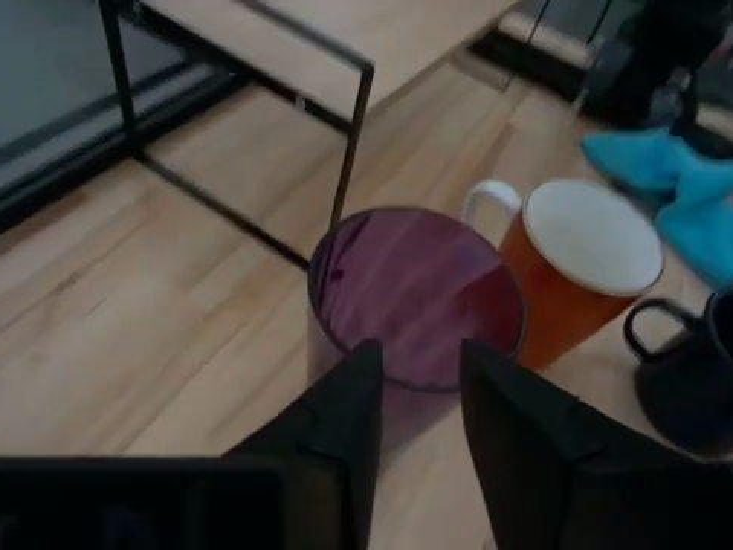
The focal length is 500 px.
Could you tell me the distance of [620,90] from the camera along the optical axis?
0.604m

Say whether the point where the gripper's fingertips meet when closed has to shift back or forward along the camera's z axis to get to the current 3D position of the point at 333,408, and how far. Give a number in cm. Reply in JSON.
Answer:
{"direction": "back", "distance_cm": 3.8}

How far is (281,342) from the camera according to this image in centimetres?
34.5

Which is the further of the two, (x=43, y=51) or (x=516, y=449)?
(x=43, y=51)

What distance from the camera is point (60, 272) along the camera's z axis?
0.344m

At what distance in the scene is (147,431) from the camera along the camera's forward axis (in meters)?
0.293

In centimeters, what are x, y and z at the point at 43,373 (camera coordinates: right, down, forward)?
(-19.5, 6.0, 30.1)

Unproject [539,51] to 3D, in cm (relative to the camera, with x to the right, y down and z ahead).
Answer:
(23.7, -30.5, 66.8)

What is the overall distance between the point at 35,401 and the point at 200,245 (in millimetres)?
148

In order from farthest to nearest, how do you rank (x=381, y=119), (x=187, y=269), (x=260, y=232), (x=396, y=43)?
(x=381, y=119)
(x=260, y=232)
(x=187, y=269)
(x=396, y=43)

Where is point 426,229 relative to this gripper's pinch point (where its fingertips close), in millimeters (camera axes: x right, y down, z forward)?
(15, -41, 119)

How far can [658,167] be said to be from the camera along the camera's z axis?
0.513m

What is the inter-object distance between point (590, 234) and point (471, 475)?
0.559ft

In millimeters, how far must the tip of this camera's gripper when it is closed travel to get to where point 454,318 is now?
128

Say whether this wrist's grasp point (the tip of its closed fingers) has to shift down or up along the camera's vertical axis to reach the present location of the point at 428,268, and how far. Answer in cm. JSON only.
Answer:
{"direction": "up", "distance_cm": 2.3}

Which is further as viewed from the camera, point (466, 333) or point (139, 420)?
point (139, 420)

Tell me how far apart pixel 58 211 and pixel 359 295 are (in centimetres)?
27.1

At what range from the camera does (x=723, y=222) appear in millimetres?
501

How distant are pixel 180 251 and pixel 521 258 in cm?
24.6

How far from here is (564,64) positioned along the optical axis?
2.158 ft

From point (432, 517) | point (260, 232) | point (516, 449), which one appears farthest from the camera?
point (260, 232)

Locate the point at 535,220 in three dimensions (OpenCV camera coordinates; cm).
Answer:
(10.3, -3.3, 29.9)

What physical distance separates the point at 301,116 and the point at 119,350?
29.3cm

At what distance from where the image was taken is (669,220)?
502 millimetres

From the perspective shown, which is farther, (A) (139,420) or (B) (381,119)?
(B) (381,119)

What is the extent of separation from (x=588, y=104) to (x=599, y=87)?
0.89 inches

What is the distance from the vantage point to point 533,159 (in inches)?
21.31
